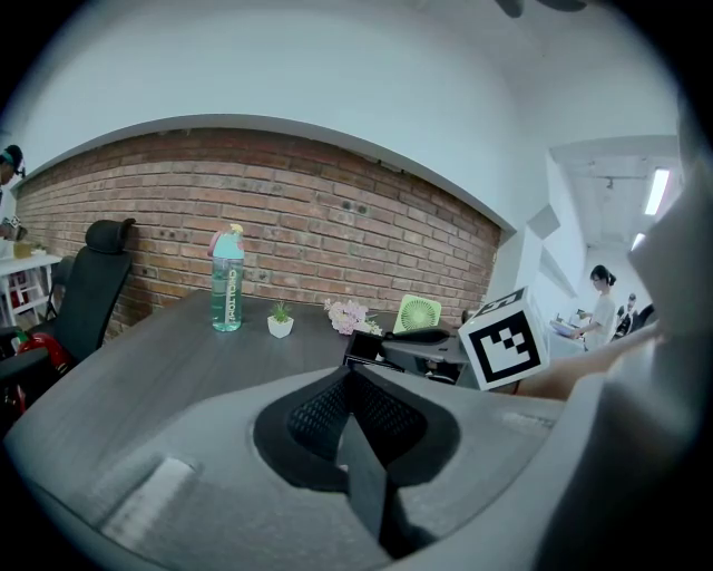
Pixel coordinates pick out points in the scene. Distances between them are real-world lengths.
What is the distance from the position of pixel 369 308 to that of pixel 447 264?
52.1cm

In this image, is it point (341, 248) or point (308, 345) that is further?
point (341, 248)

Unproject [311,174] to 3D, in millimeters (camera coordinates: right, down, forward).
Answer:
(-180, -447, 607)

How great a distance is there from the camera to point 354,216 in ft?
2.29

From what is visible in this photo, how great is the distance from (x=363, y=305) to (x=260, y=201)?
639mm

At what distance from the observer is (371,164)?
2.165 feet

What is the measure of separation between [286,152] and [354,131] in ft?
0.94

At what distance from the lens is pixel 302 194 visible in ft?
2.03

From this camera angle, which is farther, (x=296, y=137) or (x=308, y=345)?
(x=296, y=137)

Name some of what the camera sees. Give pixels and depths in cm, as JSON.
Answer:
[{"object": "holder", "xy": [363, 348], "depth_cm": 30.0}]

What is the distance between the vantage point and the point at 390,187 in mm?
709

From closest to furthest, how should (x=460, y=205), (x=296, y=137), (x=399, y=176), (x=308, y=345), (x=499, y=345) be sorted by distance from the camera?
(x=499, y=345)
(x=308, y=345)
(x=296, y=137)
(x=399, y=176)
(x=460, y=205)

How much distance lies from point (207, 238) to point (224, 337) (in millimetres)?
462

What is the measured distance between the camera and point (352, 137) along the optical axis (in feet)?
1.64

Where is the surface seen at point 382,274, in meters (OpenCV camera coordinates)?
(0.130, -0.042, 0.794)

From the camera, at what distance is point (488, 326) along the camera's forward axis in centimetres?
11.9

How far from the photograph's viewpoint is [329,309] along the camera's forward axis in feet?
1.90

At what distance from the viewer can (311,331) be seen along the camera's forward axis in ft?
1.63
